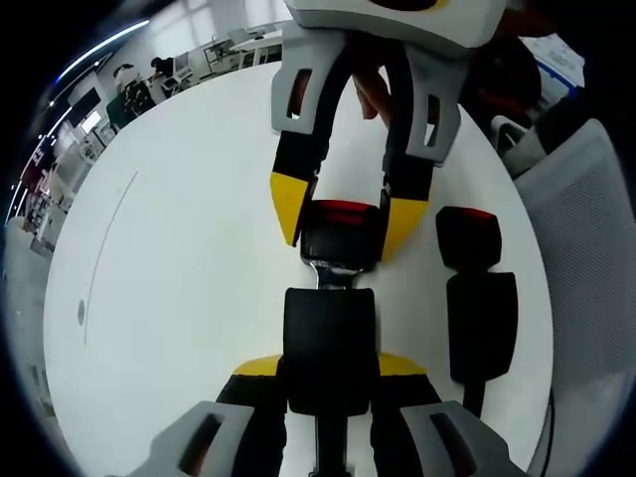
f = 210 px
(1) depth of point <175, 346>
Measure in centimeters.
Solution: Its depth is about 13.2 cm.
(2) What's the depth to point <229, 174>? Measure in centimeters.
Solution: Point <229, 174> sits about 19.9 cm away.
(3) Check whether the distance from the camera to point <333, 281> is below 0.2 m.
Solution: yep
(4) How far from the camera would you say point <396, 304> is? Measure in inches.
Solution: The camera is 5.6 in from point <396, 304>.
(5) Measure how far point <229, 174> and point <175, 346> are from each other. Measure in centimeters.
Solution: Looks like 17.9 cm.
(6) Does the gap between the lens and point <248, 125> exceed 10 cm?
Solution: yep
